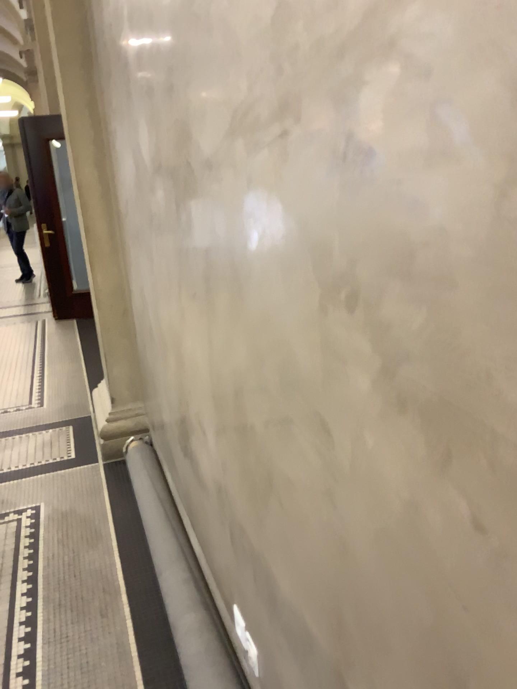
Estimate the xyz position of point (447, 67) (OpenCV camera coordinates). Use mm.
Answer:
(146, -215, 441)

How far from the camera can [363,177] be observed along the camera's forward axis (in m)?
0.59

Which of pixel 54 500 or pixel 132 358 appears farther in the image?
pixel 132 358

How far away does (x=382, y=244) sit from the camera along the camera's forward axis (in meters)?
0.57

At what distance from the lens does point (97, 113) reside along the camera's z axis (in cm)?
291

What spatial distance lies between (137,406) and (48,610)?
1253 millimetres

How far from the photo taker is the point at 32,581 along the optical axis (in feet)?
7.38

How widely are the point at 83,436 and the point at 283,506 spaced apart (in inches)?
109

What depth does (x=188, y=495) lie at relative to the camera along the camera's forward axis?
205cm

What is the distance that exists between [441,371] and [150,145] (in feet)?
4.78

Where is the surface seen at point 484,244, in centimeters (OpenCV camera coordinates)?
(17, -7, 43)

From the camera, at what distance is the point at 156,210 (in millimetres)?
1793

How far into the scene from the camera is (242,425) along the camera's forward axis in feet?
4.01

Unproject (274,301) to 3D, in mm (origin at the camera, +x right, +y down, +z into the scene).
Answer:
(24, -66, 913)

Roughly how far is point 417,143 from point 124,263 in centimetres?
242

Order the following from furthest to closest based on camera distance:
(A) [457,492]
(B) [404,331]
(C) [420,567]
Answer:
(C) [420,567] → (B) [404,331] → (A) [457,492]

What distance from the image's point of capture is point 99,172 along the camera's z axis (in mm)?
3098

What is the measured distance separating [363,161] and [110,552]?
7.29ft

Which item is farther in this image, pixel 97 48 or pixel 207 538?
pixel 97 48

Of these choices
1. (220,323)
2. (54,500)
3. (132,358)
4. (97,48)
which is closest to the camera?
(220,323)

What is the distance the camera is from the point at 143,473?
272 centimetres

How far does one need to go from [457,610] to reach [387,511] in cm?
13

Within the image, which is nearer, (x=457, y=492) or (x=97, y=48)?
(x=457, y=492)
